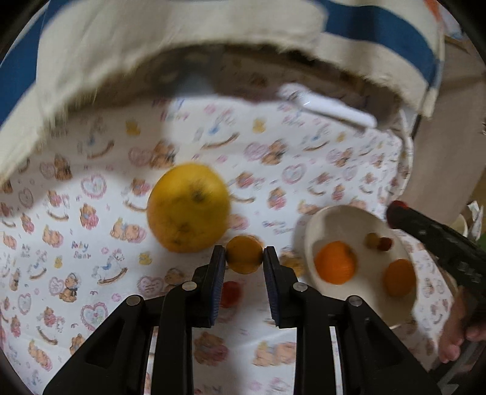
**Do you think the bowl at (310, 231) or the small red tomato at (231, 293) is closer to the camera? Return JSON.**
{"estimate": "small red tomato"}

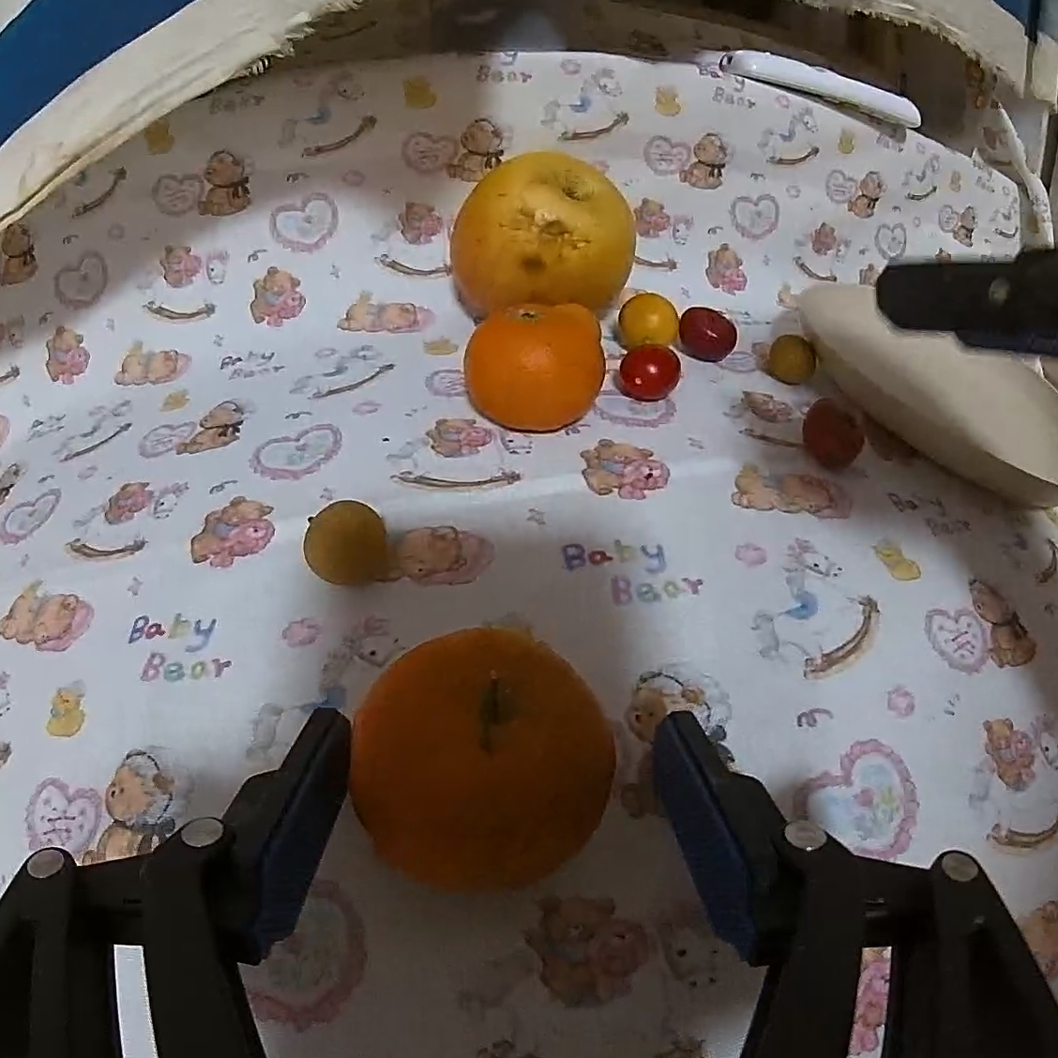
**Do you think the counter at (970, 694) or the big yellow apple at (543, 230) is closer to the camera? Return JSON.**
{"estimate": "counter"}

